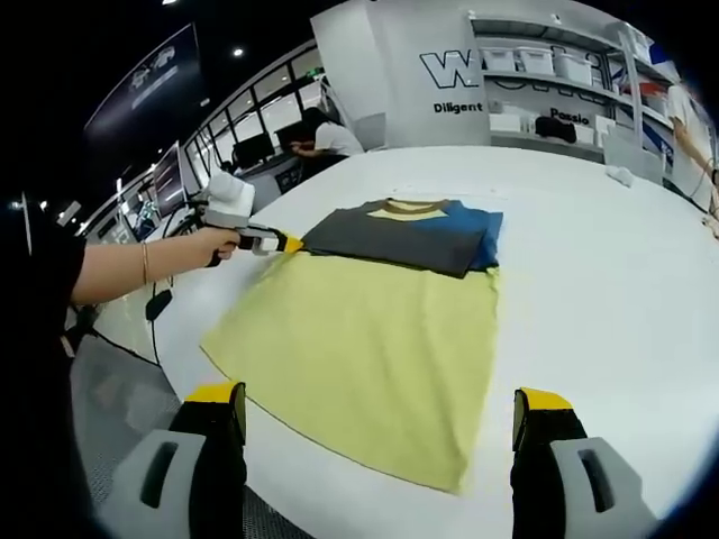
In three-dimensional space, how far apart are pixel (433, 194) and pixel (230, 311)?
45.1 cm
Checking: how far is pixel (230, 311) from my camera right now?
32.5 cm
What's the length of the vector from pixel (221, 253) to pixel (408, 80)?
266.9 cm
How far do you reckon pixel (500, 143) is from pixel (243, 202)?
234.0 cm
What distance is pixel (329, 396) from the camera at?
19.2 cm
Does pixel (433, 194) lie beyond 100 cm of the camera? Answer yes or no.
No
